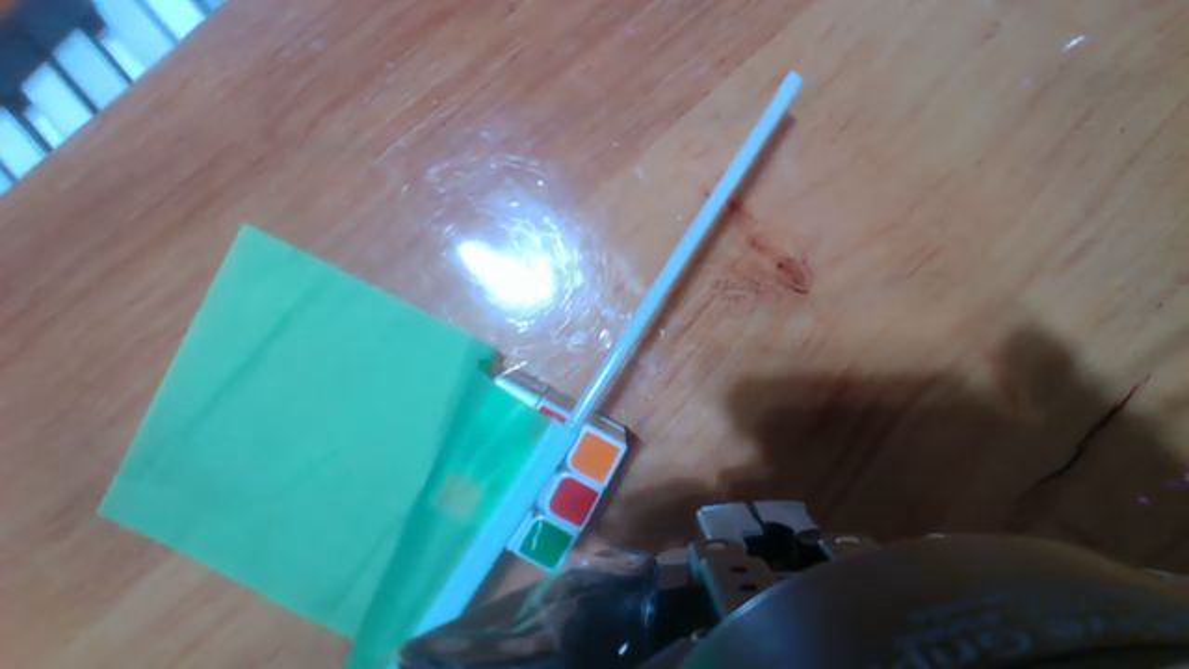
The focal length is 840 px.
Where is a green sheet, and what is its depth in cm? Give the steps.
Pixel: (331, 445)
Edge pixels: (259, 591), (403, 304)
Size in the image = √((403 - 259)² + (591 - 304)²) = 321 px
Actual size ≈ 13.7 cm
Depth = focal length · actual size / size in the image = 840 · 13.7 / 321 = 35.9 cm
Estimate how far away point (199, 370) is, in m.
0.362
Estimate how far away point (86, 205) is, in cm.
36.1
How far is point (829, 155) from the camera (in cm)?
36.1
